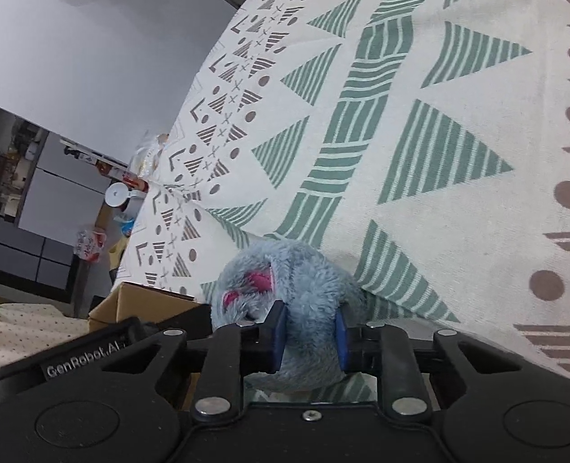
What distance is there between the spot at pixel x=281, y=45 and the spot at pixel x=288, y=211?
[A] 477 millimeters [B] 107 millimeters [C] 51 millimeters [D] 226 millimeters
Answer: D
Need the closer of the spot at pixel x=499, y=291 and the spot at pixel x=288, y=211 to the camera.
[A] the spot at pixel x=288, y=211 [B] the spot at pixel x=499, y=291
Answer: B
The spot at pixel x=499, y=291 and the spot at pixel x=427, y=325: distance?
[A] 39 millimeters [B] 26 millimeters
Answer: A
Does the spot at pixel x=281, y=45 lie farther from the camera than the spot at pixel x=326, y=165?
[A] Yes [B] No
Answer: A
